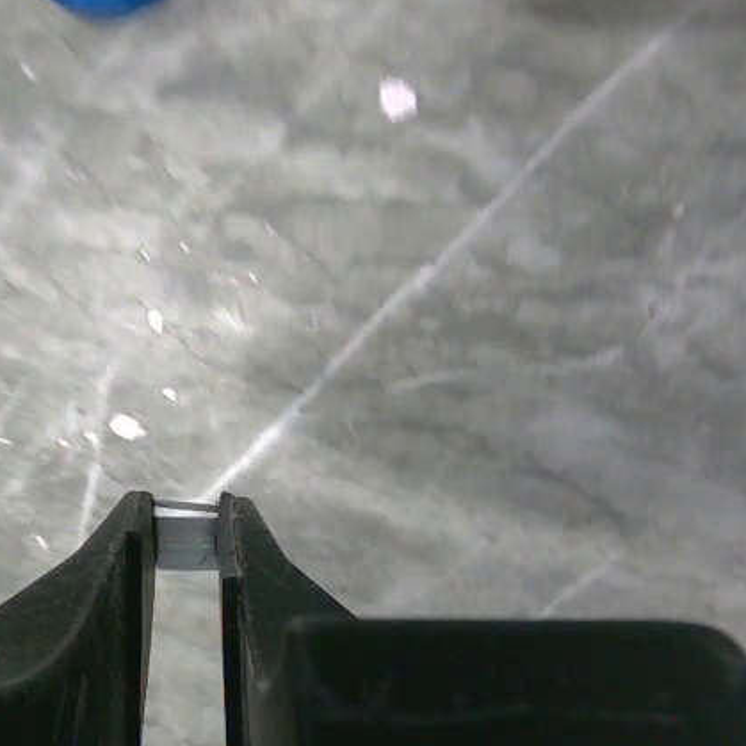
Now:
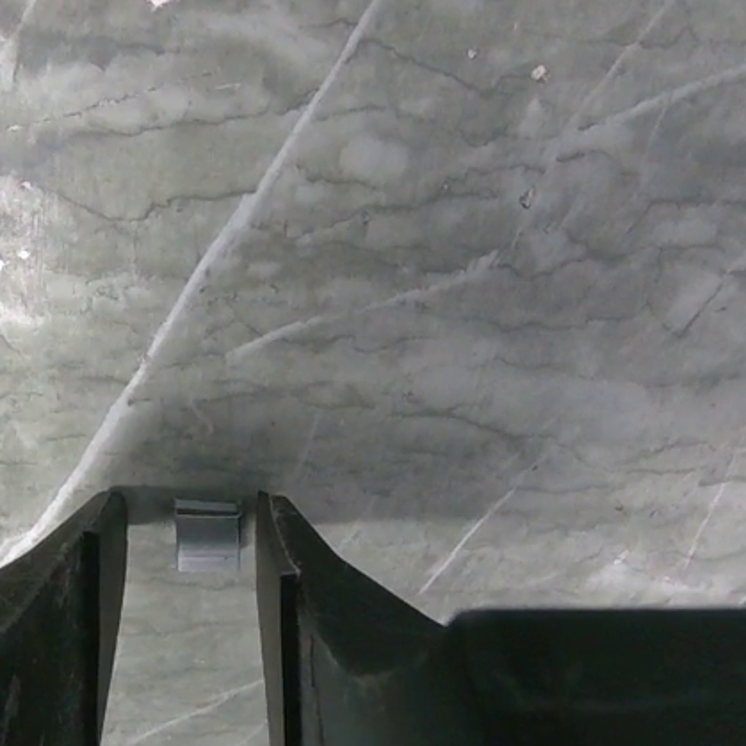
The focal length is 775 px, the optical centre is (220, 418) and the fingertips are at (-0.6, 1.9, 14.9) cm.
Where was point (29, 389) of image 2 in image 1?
[227, 381]
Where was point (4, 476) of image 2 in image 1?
[188, 448]
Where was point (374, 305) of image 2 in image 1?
[513, 371]
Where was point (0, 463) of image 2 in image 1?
[189, 437]
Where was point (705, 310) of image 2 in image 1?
out of view
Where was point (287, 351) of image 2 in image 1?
[434, 395]
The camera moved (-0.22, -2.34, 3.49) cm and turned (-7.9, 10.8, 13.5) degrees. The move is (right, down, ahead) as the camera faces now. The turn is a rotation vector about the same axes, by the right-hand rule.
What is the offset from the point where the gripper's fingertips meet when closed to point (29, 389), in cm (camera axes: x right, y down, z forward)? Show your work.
Match in image 1: (227, 381)
Lens distortion: small
Without the rotation = (227, 381) rotated by (7.9, -10.8, -13.5) degrees = (57, 289)
Shift in y = 289 - 389 = -100 px
Pixels from centre = 289 - 418 = -129 px
Depth = (focal length * move down - pixels from centre * move ahead) / shift = (775 * (-2.34) - (-129) * 3.49) / (-100) = (-1813.5 - (-450.21)) / (-100) = -1363.29 / (-100) = 13.6 cm
Right of the camera = (x - centre x) * depth / focal length = (29 - 220) * 13.6 / 775 = -3.4 cm
Down from the camera = (y - centre y) * depth / focal length = (389 - 418) * 13.6 / 775 = -0.5 cm
From the fingertips = (right, down, depth) - fingertips = (-3.4, -0.5, 13.6) - (-0.6, 1.9, 14.9) = (-2.8, -2.4, -1.3) cm
Would the fingertips close on that exact spot? no
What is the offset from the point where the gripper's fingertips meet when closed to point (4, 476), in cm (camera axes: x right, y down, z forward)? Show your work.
Match in image 1: (188, 448)
Lens distortion: small
Without the rotation = (188, 448) rotated by (7.9, -10.8, -13.5) degrees = (35, 365)
Shift in y = 365 - 476 = -111 px
Pixels from centre = 365 - 418 = -53 px
Depth = (focal length * move down - pixels from centre * move ahead) / shift = (775 * (-2.34) - (-53) * 3.49) / (-111) = (-1813.5 - (-184.97)) / (-111) = -1628.53 / (-111) = 14.7 cm
Right of the camera = (x - centre x) * depth / focal length = (4 - 220) * 14.7 / 775 = -4.1 cm
Down from the camera = (y - centre y) * depth / focal length = (476 - 418) * 14.7 / 775 = 1.1 cm
From the fingertips = (right, down, depth) - fingertips = (-4.1, 1.1, 14.7) - (-0.6, 1.9, 14.9) = (-3.5, -0.8, -0.2) cm
Would the fingertips close on that exact spot? maybe
